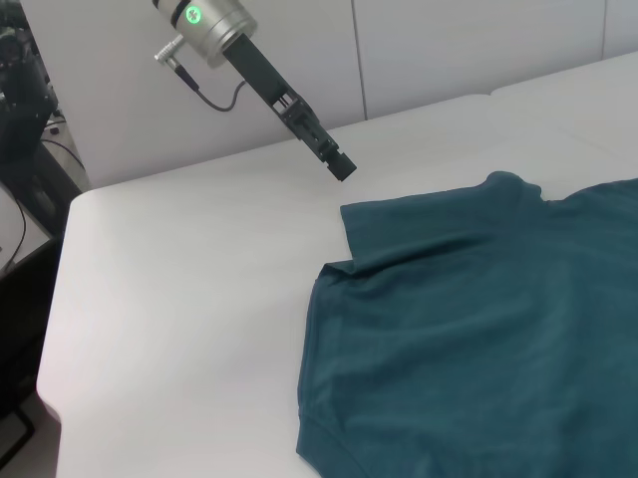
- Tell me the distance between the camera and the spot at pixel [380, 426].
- Looking through the camera, the spot at pixel [380, 426] is about 0.378 metres away.
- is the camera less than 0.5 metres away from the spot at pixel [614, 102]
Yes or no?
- No.
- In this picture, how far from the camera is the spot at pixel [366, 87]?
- Relative to the camera, the spot at pixel [366, 87] sits at a depth of 0.852 metres.
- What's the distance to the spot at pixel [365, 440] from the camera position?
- The distance from the camera to the spot at pixel [365, 440] comes out to 0.371 metres.
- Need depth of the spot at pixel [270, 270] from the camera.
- Relative to the camera, the spot at pixel [270, 270] sits at a depth of 0.566 metres.
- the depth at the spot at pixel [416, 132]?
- As far as I can tell, the spot at pixel [416, 132] is 0.792 metres from the camera.
